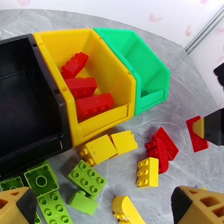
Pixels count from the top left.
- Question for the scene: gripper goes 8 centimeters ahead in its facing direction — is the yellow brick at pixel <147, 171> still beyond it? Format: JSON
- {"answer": true}
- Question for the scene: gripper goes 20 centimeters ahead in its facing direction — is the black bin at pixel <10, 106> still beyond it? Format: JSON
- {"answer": false}
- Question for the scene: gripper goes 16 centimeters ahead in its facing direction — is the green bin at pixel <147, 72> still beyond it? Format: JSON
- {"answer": true}
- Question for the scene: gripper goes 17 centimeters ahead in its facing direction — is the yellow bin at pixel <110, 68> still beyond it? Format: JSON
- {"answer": true}
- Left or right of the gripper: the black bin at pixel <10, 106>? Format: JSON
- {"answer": "left"}
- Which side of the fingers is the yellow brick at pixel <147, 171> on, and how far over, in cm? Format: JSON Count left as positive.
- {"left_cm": -6.6}
